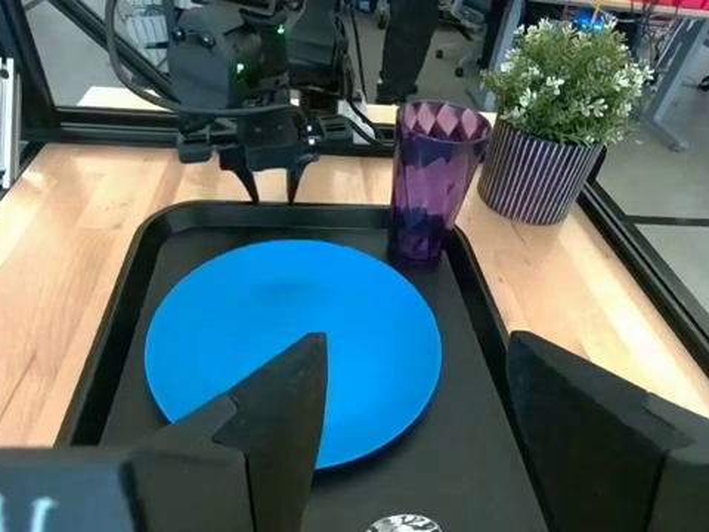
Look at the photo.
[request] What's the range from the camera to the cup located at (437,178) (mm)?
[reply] 438 mm.
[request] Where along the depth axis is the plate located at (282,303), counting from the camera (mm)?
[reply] 443 mm.
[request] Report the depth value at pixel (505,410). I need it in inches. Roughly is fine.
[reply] 15 in.
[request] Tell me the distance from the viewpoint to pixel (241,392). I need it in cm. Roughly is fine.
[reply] 7 cm.
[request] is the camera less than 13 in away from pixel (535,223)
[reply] No.
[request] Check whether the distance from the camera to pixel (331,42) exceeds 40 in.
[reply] No.
